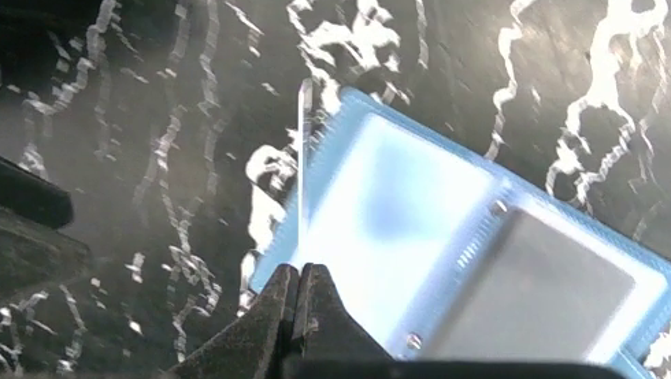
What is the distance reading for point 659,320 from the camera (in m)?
0.231

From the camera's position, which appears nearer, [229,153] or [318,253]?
[318,253]

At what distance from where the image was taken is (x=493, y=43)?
0.244 meters

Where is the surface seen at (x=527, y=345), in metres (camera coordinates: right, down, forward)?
(0.078, 0.064, 0.240)

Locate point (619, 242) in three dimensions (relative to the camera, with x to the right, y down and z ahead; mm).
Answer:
(110, 21, 228)

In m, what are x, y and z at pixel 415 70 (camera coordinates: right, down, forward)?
(0.034, -0.051, 0.256)

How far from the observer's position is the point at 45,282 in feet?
0.656

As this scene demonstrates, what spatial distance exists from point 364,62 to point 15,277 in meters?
0.162

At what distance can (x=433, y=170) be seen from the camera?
0.243m

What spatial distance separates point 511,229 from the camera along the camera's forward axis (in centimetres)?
23.6

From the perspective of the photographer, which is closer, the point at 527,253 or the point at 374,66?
the point at 527,253

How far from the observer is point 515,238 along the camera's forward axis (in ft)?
0.775

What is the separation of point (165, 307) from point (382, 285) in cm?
13.0

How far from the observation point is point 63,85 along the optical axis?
32.3 cm

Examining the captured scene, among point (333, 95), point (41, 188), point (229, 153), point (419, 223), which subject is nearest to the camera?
point (41, 188)

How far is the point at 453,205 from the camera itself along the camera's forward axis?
0.797ft

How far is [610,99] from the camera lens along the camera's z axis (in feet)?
0.761

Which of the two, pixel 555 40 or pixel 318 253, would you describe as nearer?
pixel 555 40

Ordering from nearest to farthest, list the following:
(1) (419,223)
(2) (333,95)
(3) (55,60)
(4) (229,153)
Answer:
1. (1) (419,223)
2. (2) (333,95)
3. (4) (229,153)
4. (3) (55,60)

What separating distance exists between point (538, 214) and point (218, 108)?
157 mm

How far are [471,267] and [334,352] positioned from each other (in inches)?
6.62

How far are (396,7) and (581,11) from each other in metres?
0.074

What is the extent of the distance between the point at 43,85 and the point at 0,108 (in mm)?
35
